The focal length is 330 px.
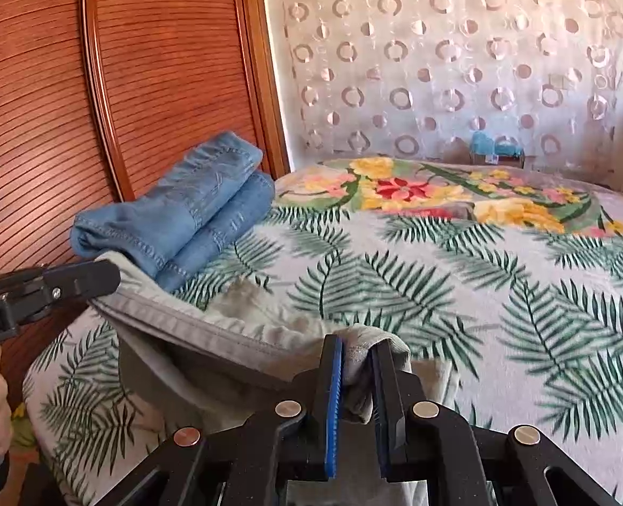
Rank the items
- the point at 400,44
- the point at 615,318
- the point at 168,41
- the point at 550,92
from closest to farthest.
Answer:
1. the point at 615,318
2. the point at 168,41
3. the point at 550,92
4. the point at 400,44

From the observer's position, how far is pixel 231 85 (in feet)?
3.686

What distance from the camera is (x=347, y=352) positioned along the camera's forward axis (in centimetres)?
11.8

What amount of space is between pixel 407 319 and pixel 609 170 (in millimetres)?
2023

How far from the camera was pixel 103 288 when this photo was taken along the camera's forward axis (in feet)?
0.514

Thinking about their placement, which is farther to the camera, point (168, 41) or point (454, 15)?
point (454, 15)

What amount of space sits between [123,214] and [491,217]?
3.005 feet

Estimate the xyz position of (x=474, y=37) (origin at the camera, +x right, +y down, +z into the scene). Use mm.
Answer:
(858, -1225, 1407)

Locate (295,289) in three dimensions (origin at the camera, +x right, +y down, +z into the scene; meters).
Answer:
(-0.016, 0.038, 0.344)

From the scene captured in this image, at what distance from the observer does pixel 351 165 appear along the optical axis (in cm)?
137.3

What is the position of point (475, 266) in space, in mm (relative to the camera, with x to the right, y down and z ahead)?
(167, 13, 311)

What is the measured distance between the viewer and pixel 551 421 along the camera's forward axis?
155 millimetres

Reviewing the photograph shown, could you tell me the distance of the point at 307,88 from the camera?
205.9 cm

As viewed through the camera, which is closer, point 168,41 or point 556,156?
point 168,41

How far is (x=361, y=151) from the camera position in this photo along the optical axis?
2122 mm

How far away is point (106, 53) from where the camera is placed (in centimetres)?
66.2

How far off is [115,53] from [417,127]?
169.3cm

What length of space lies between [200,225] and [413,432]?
1.213 ft

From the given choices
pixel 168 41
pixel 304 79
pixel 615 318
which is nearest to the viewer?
pixel 615 318

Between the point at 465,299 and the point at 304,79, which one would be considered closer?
the point at 465,299

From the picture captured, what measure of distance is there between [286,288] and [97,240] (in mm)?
265

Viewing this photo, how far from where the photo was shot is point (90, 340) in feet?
1.024

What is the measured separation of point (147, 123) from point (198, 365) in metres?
0.920
